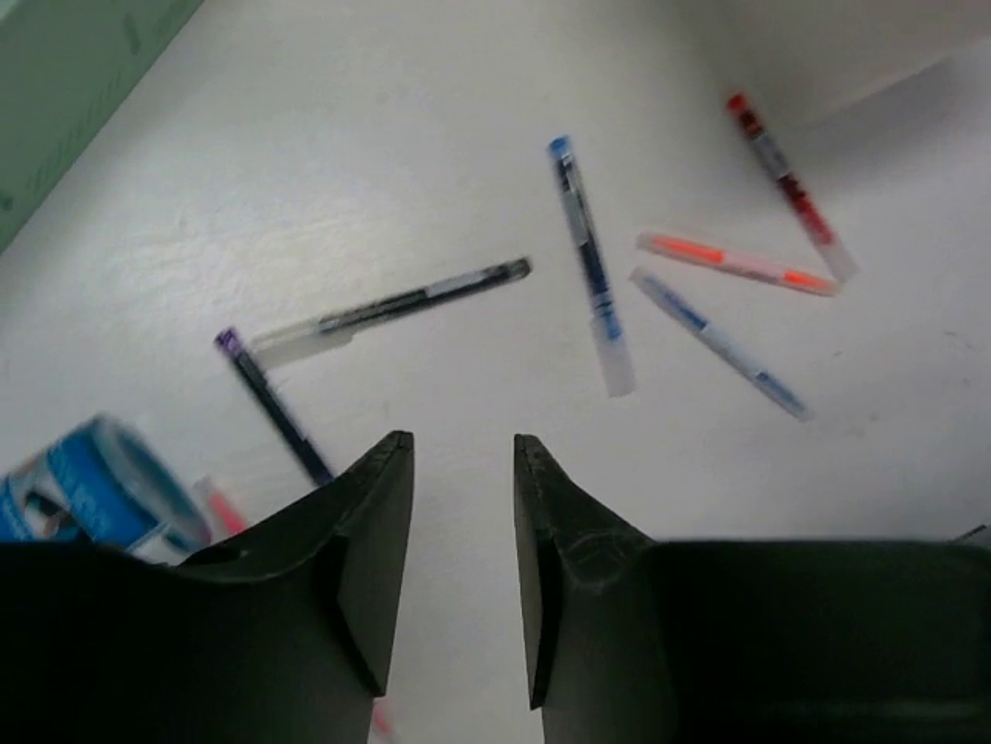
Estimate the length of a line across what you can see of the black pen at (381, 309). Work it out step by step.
Actual span ~ 14.2 cm
Edges: (253, 348), (530, 266)
Span in the image = sqrt((530 - 253)**2 + (348 - 266)**2) = 289 px
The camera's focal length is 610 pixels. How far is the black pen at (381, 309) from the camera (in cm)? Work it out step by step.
Distance from the camera = focal length * actual span / span in the image = 610 * 14.2 / 289 = 30.0 cm
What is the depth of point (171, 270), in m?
0.262
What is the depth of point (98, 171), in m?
0.253
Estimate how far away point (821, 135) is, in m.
0.397
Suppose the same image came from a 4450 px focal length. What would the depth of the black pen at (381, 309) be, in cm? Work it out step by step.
Distance from the camera = focal length * actual span / span in the image = 4450 * 14.2 / 289 = 218.7 cm
